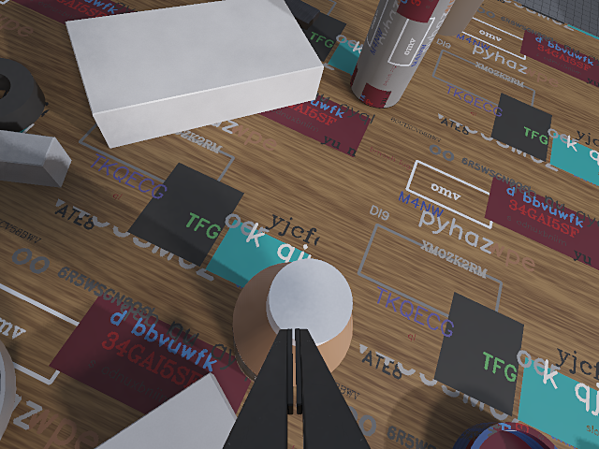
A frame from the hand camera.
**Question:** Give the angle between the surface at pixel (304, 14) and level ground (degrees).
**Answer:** 1°

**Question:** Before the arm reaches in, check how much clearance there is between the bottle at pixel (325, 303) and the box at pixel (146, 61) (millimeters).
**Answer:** 164 millimetres

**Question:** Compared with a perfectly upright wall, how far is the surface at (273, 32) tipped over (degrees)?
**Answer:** 90°

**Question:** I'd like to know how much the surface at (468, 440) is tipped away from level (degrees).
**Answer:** 86°

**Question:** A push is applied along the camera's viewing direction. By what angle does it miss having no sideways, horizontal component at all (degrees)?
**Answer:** 26°

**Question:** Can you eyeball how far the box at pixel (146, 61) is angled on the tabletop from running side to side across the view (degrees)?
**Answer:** 24°

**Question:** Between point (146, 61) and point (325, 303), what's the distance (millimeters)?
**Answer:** 256 millimetres

